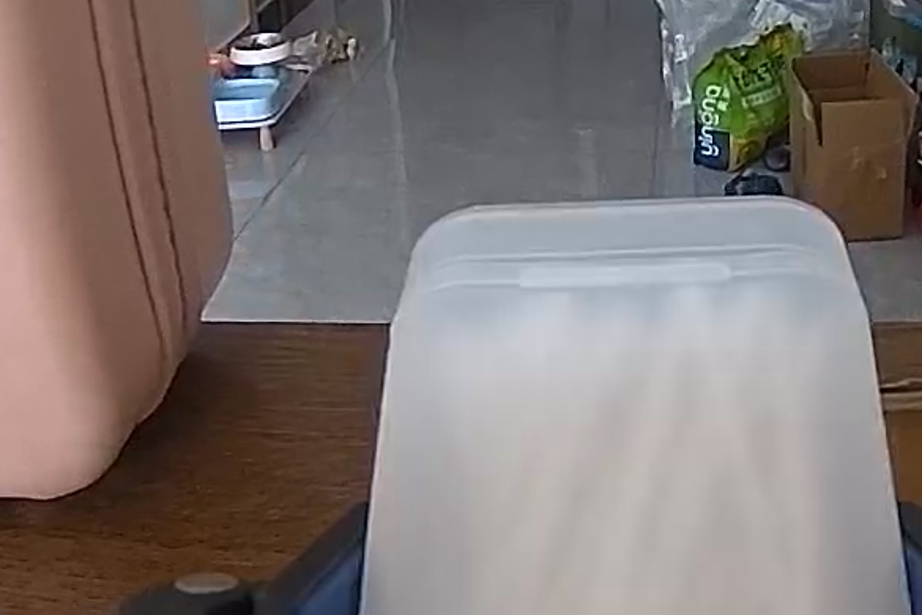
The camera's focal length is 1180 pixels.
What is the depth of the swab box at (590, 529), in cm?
12.3
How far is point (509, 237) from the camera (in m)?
0.147
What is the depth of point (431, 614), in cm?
11.1
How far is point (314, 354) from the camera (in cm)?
43.1
